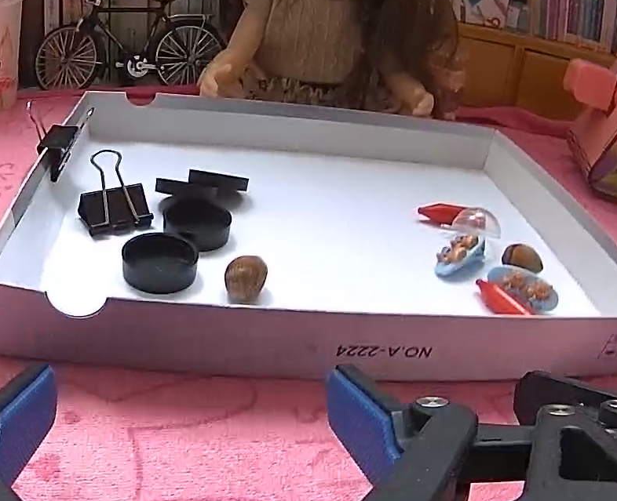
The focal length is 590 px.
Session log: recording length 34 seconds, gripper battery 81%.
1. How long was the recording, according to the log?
The recording was 34 seconds long.
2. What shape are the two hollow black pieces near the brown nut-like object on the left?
Round, like short cylinders
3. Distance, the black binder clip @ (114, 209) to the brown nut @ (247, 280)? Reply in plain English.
Somewhere around 8.5cm.
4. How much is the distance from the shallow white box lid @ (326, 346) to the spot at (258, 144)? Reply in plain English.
Close to 22.4cm.
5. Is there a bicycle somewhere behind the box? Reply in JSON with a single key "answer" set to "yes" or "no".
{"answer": "yes"}
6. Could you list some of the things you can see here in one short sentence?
I can see binder clips, round black pieces, brown nut-like objects, small red items, light blue dishes, a doll and a model bike.
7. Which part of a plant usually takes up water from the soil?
The roots
